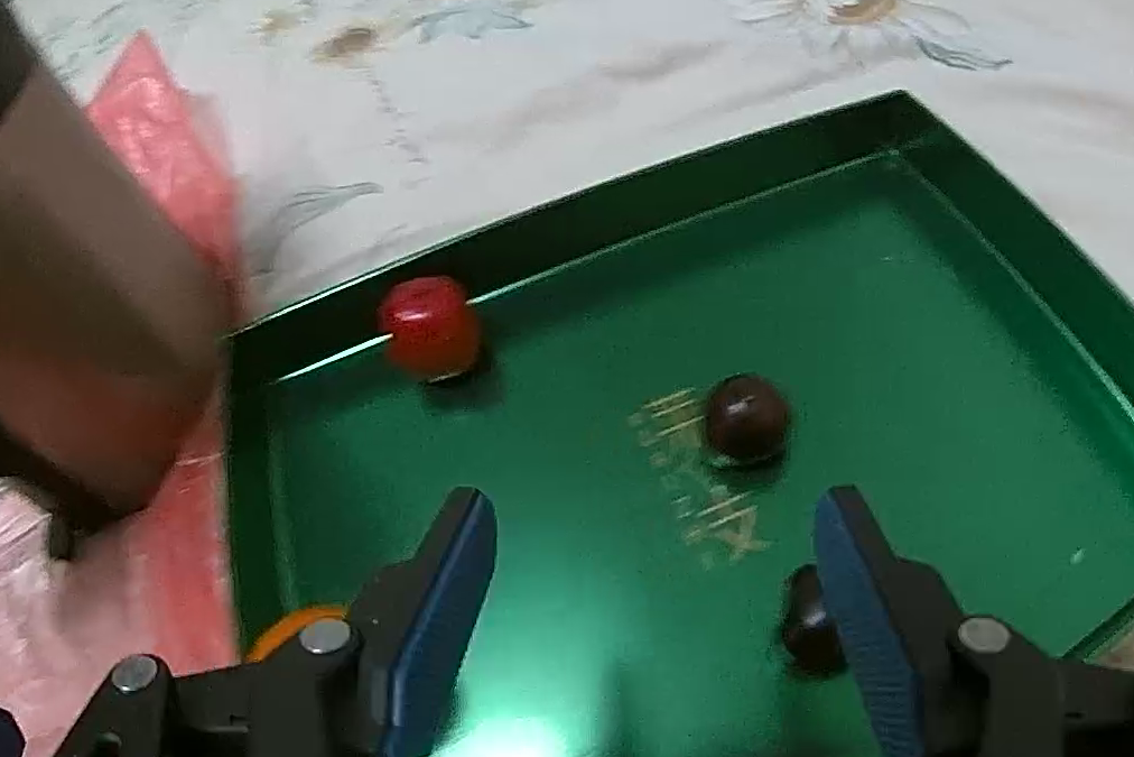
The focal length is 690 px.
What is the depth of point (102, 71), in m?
0.467
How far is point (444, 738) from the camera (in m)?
0.162
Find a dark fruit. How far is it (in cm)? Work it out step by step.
Pixel: (744, 411)
Opposite edges: (747, 375), (747, 464)
Size in the image = 464 − 375 = 89 px
Physical size ≈ 2.6 cm
Depth = focal length × physical size / size in the image = 690 × 2.6 / 89 = 20.2 cm
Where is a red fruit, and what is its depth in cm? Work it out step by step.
Pixel: (427, 320)
Opposite edges: (418, 278), (443, 378)
Size in the image = √((443 − 418)² + (378 − 278)²) = 103 px
Physical size ≈ 3.5 cm
Depth = focal length × physical size / size in the image = 690 × 3.5 / 103 = 23.4 cm
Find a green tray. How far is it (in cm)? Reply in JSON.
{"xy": [632, 745], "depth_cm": 15.9}
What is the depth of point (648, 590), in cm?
18.7
